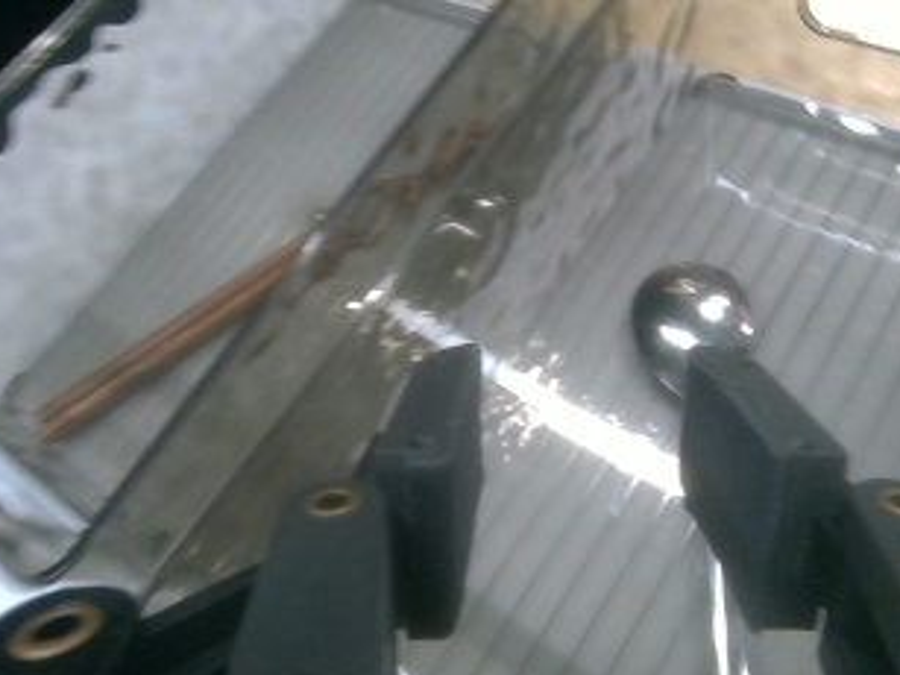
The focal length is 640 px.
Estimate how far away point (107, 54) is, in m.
0.234
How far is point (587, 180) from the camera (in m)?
0.218
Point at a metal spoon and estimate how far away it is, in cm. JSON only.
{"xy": [693, 318], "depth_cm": 20.4}
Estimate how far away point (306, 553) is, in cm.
6.2
